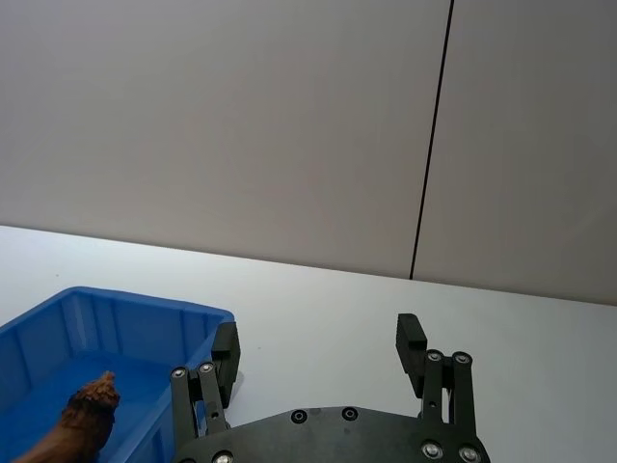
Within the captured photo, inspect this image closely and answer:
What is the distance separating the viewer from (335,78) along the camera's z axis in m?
0.512

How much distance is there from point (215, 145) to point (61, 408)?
38.7 cm

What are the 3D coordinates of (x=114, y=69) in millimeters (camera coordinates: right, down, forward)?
(-288, -241, 560)

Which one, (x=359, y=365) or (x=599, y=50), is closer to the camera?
(x=359, y=365)

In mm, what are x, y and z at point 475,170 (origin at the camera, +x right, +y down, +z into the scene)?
(228, -84, 512)

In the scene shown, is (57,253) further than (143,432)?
Yes

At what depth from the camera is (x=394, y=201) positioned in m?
0.551

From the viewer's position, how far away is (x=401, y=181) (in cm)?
53.9

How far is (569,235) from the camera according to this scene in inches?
20.10

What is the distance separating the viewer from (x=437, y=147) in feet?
1.684

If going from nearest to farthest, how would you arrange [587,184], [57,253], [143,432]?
[143,432] → [587,184] → [57,253]

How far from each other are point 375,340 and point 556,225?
301mm

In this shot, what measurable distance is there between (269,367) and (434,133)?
0.364 metres

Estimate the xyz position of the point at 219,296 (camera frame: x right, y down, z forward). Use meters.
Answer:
(-0.120, 0.088, 0.515)

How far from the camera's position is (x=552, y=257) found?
0.526m

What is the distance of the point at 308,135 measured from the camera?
544 millimetres

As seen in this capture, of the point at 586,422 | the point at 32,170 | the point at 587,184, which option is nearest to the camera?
the point at 586,422

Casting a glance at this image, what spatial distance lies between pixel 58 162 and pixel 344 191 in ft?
1.590

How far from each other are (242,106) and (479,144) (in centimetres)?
33.2

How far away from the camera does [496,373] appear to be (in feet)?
1.294

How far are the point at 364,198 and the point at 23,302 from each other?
475 mm

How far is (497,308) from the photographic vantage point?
0.510m

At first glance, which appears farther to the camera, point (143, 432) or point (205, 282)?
point (205, 282)
